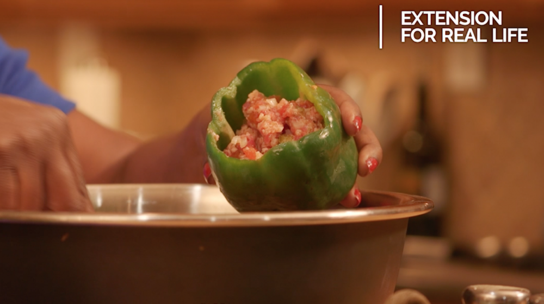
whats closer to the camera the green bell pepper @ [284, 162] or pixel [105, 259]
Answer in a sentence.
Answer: Looking at the green bell pepper @ [284, 162] and pixel [105, 259], what sits nearer the lens is pixel [105, 259].
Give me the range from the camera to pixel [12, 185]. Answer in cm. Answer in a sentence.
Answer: The estimated depth of pixel [12, 185] from the camera is 51.8 centimetres.
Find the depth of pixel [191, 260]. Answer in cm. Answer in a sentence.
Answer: Relative to the camera, pixel [191, 260] sits at a depth of 45.9 centimetres.
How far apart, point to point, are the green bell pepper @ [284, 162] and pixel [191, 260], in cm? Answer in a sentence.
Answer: The green bell pepper @ [284, 162] and pixel [191, 260] sit about 12.0 centimetres from each other.
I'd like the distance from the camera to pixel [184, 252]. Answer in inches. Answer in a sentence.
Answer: The range from the camera to pixel [184, 252] is 18.0 inches.
